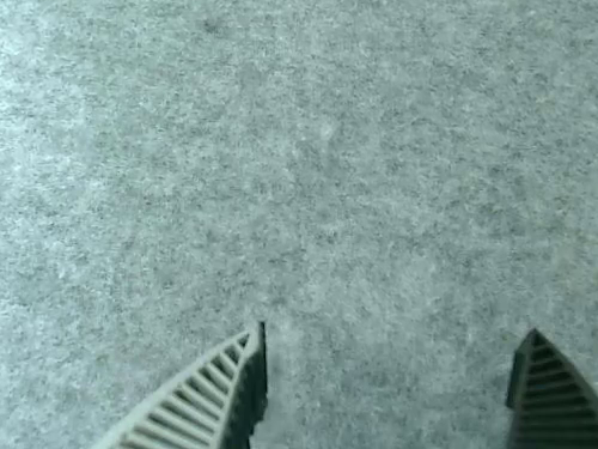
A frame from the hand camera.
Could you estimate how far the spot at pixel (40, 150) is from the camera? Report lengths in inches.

approx. 7.5 in

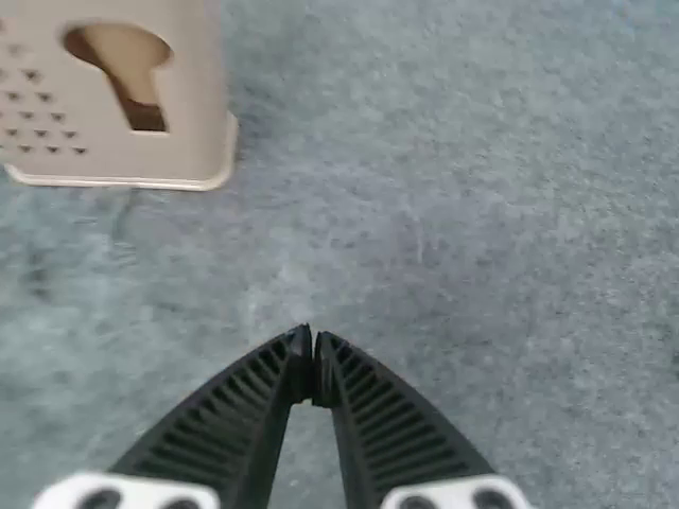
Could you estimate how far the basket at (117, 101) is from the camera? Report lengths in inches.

approx. 9.9 in

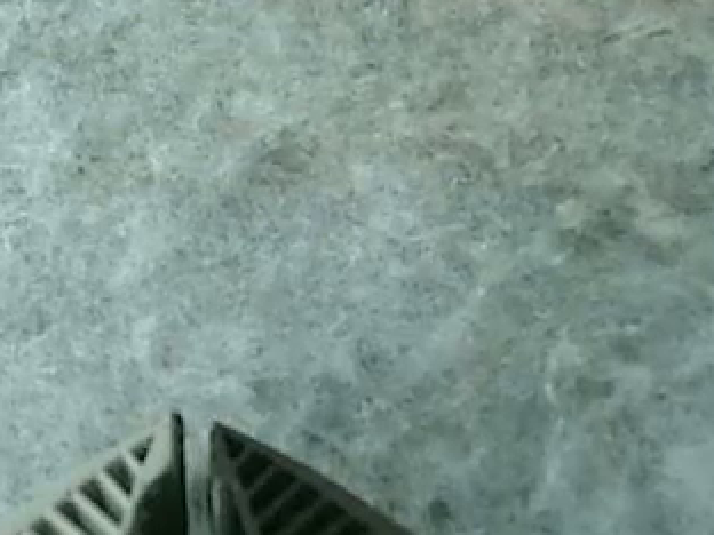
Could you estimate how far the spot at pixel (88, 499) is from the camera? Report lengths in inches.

approx. 4.3 in

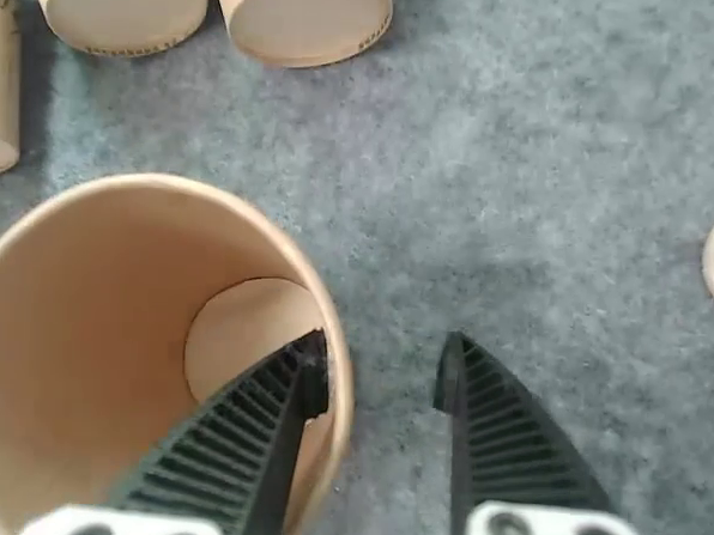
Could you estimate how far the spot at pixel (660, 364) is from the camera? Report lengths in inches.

approx. 6.8 in

